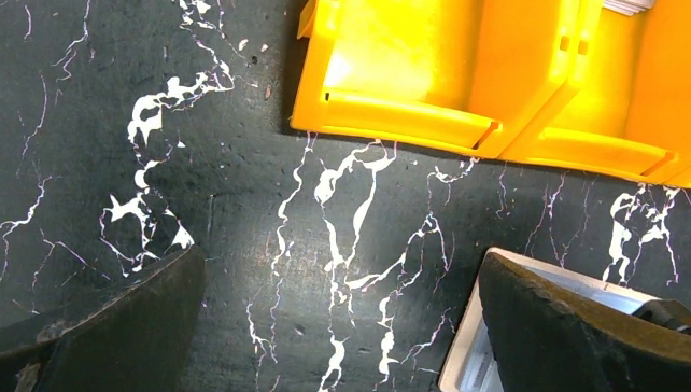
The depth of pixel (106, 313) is 0.091 meters.
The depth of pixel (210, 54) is 0.255 meters.
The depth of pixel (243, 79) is 0.260 meters.
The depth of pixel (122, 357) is 0.095 meters.
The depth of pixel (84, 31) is 0.239 meters.
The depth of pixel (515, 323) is 0.116 meters.
